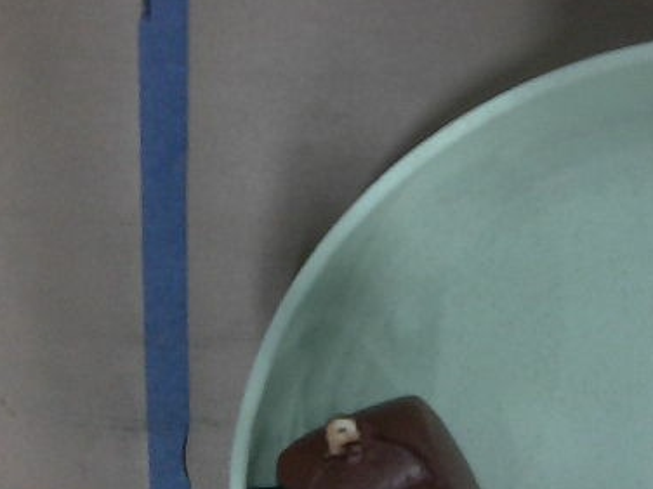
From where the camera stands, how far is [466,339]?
0.581ft

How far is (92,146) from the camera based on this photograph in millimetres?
181

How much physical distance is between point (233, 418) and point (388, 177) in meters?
0.080

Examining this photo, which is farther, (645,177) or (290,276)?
(290,276)

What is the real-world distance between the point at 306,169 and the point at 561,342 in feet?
0.224

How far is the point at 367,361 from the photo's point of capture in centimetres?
17.9

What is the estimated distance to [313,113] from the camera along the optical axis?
17.1 centimetres

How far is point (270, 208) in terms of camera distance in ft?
0.585

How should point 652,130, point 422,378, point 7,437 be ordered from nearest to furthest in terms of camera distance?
1. point 652,130
2. point 422,378
3. point 7,437

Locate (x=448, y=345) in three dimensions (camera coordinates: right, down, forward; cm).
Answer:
(2.7, 2.3, 17.8)

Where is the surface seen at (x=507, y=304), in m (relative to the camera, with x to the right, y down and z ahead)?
(0.040, 0.013, 0.174)

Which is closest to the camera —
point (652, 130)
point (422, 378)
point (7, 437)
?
point (652, 130)

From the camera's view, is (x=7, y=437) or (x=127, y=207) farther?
(x=7, y=437)

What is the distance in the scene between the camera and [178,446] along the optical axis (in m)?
0.199

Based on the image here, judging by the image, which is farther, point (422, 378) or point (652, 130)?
point (422, 378)

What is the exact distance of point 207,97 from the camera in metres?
0.174

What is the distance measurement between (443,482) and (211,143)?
0.280 feet

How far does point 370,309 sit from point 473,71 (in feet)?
0.179

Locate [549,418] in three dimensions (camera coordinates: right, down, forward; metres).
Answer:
(0.051, 0.040, 0.180)

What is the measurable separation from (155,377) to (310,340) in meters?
0.048

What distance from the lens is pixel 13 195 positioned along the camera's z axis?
187 millimetres

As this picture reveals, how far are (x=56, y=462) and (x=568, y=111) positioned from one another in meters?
0.147

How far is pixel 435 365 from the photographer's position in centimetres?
18.0
